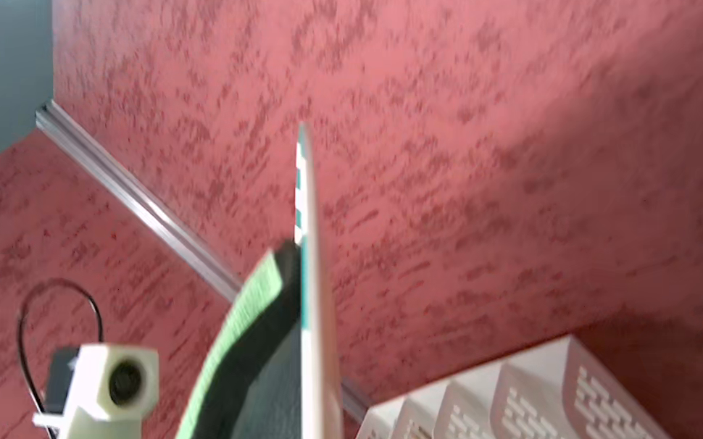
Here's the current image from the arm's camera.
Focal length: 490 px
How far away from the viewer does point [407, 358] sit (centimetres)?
75.9 centimetres
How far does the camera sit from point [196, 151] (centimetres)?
68.9 centimetres
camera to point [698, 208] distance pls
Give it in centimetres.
40.5 centimetres
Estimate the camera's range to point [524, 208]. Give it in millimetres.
483 millimetres
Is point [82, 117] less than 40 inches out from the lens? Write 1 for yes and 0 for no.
1
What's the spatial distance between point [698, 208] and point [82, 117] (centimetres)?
83.0 centimetres
